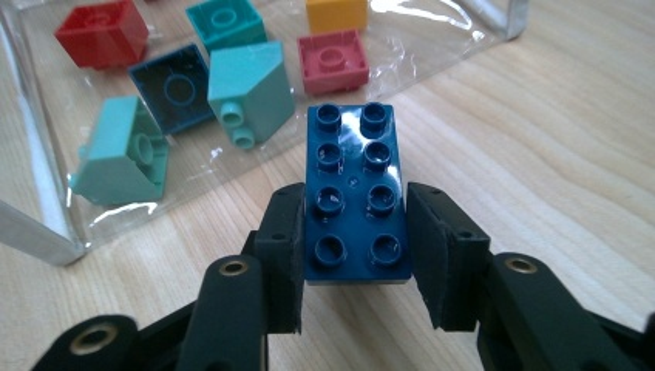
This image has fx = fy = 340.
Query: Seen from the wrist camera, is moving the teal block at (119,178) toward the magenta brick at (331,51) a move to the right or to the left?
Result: right
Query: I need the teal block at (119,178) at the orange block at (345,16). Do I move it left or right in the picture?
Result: right
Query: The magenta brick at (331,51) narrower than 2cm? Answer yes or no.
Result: no
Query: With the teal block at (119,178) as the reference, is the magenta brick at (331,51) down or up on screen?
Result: up
